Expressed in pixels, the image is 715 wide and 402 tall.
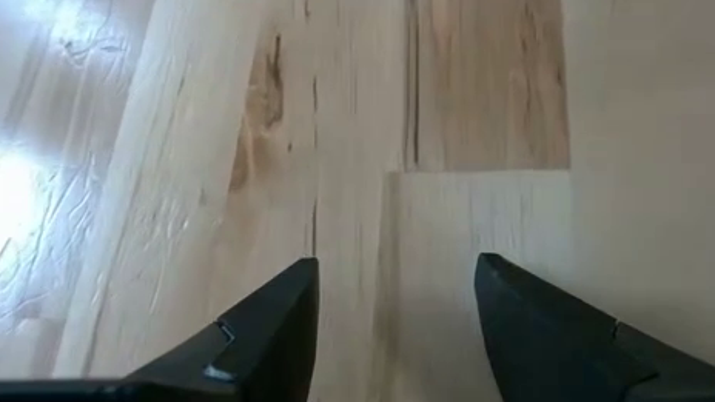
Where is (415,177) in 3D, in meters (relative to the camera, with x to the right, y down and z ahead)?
(0.014, -0.006, 0.120)

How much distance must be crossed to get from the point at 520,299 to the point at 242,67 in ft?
0.393

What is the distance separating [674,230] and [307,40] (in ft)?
0.391

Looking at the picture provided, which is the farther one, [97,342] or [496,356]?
[97,342]

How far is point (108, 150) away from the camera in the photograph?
0.506ft

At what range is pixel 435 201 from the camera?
0.117 meters

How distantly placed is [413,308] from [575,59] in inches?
2.78

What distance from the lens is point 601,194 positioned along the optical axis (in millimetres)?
106

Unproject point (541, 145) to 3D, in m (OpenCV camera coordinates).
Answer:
(0.042, -0.013, 0.113)

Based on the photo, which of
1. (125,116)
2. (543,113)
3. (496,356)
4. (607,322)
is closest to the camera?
(607,322)

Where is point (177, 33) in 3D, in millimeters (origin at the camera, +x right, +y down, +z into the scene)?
(-62, -59, 173)

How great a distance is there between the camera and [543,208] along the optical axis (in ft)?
0.356

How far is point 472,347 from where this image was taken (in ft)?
0.345

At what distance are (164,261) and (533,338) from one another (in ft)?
0.322

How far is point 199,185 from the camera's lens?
0.140 meters

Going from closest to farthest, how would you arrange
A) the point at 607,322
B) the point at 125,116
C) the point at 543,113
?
the point at 607,322 → the point at 543,113 → the point at 125,116

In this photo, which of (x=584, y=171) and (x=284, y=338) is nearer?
(x=284, y=338)

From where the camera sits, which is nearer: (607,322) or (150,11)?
(607,322)

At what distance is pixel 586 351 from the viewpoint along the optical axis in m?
0.066

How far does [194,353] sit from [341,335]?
0.053m

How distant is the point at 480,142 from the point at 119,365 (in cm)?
10.9

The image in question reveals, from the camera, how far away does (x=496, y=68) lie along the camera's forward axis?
12.2 centimetres

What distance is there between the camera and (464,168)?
117mm
